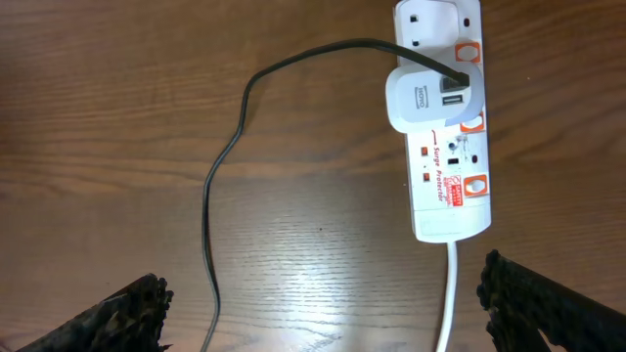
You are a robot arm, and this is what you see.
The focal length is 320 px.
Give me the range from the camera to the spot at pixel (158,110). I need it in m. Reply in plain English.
In camera coordinates, the spot at pixel (158,110) has a depth of 0.331 meters.
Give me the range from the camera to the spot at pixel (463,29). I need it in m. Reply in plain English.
In camera coordinates, the spot at pixel (463,29) has a depth of 0.245 meters.
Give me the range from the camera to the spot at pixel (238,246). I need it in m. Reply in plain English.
In camera coordinates, the spot at pixel (238,246) has a depth of 0.341 meters.
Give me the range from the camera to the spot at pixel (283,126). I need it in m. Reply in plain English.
In camera coordinates, the spot at pixel (283,126) has a depth of 0.310 meters.
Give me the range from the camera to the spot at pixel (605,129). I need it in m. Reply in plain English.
In camera coordinates, the spot at pixel (605,129) has a depth of 0.261 meters.
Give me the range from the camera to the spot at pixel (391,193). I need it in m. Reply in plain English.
In camera coordinates, the spot at pixel (391,193) has a depth of 0.302 meters.
